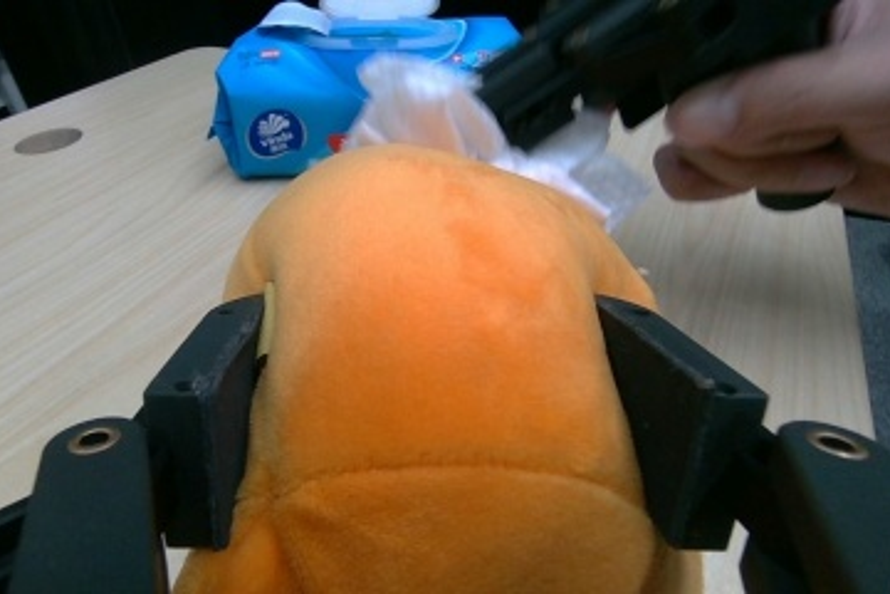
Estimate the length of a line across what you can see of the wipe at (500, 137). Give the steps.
Physical size ≈ 8.9 cm
Opposite edges: (368, 97), (647, 183)
Size in pixels = √((647 - 368)² + (183 - 97)²) = 292 px
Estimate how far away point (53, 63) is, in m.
1.625
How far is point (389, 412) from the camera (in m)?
0.075
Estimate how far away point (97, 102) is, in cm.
48.3
